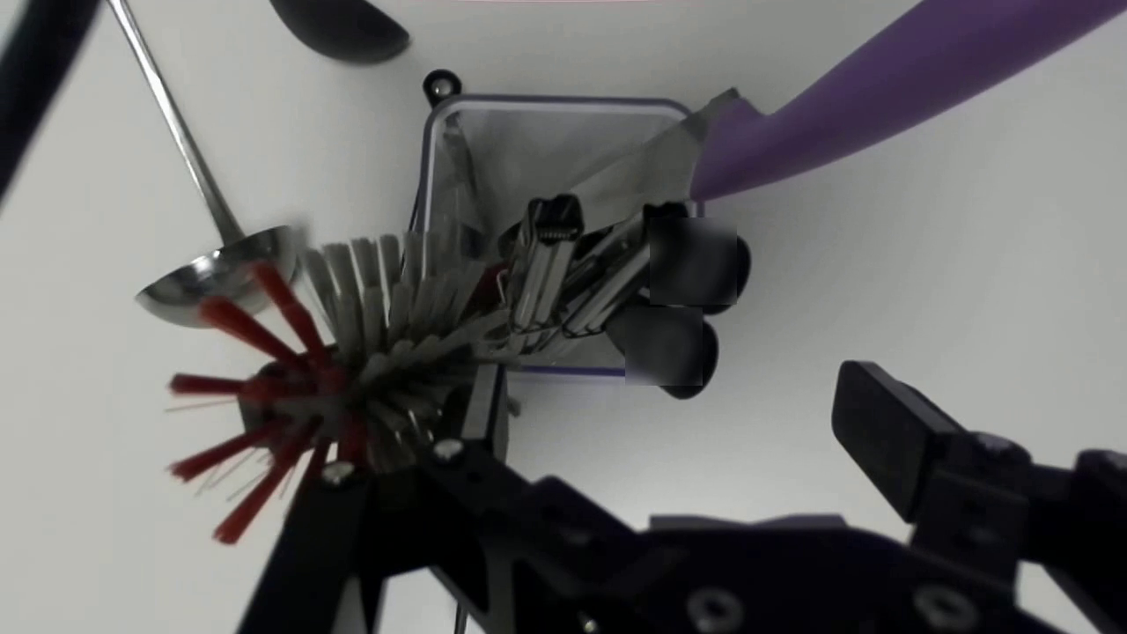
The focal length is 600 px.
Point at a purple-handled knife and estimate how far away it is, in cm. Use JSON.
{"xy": [961, 45], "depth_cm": 13.2}
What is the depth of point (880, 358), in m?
0.377
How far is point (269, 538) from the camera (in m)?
0.370
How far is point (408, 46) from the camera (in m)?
0.413
